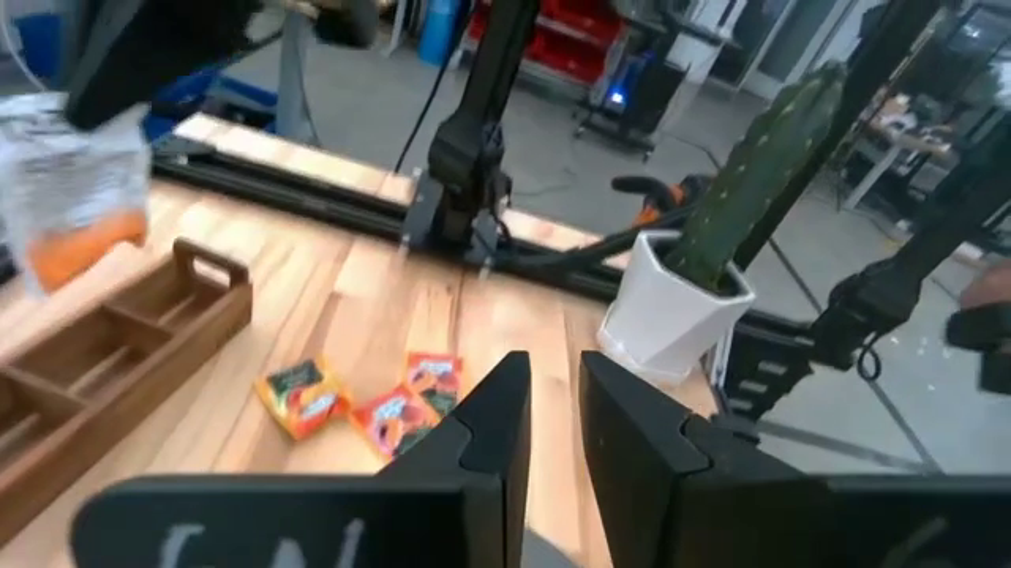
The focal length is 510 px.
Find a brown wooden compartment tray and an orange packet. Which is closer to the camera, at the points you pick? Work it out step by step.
Brown wooden compartment tray: at (92, 377), depth ≈ 39.1 cm
Orange packet: at (304, 395), depth ≈ 44.3 cm
Depths: 39.1 < 44.3
Closer: brown wooden compartment tray
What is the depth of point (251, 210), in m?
0.620
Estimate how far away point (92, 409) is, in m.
0.331
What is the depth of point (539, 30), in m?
4.099
